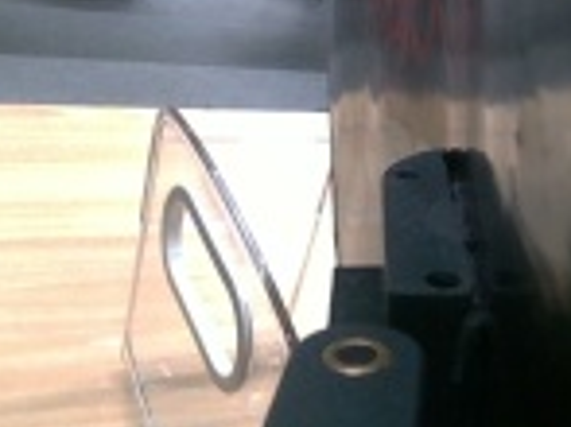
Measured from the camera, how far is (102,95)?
1.719 meters

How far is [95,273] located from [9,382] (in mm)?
80

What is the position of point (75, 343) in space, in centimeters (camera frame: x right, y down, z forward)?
(-9.5, 5.9, 40.6)

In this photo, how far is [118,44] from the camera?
1.897 meters

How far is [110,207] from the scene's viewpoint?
489 millimetres

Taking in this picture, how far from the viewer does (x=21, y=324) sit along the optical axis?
0.409 metres

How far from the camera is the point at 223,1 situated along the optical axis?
221.2 cm

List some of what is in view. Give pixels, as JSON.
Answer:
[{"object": "clear acrylic divider rack", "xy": [200, 293]}]

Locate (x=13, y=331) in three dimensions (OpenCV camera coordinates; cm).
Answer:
(-12.2, 5.3, 40.4)

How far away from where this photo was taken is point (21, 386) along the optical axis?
0.381 meters

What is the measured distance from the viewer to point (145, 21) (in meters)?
2.019

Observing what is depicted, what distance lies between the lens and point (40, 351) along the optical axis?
39.9 cm
